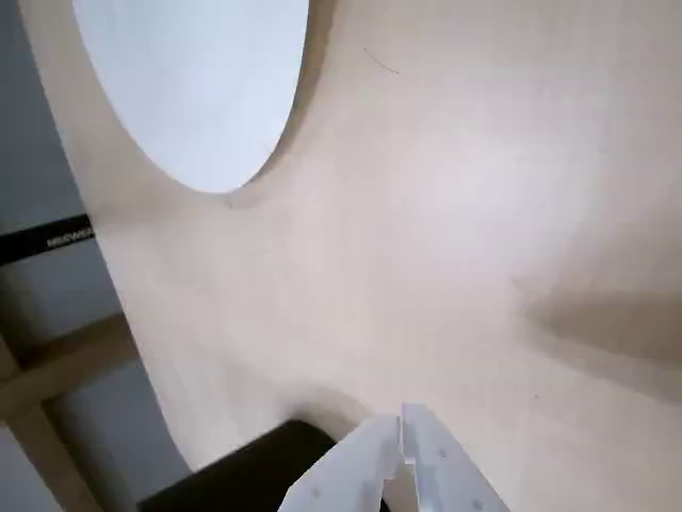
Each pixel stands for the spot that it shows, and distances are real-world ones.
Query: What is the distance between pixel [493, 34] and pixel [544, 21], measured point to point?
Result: 1.1 centimeters
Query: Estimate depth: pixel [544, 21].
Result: 8.5 centimeters
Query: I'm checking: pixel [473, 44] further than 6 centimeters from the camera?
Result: yes
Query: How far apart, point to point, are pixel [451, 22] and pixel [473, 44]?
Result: 0.8 centimeters
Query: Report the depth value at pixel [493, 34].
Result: 9.2 centimeters
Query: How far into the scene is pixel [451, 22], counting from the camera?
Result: 9.7 centimeters
